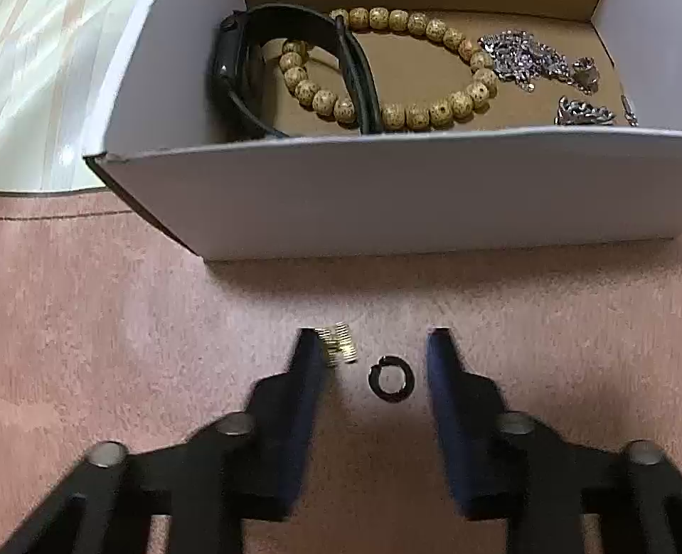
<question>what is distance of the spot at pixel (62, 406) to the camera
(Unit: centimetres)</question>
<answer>Around 13.3 centimetres</answer>
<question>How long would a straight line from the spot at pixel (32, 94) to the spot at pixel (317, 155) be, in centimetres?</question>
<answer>Around 17.2 centimetres</answer>
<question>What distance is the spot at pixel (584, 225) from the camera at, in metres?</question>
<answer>Around 0.117 metres</answer>
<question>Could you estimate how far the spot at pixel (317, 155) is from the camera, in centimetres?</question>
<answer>Around 7.7 centimetres</answer>
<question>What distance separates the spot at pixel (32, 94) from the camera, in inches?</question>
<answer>Around 6.0 inches</answer>
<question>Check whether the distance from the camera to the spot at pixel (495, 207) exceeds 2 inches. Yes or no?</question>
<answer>Yes</answer>
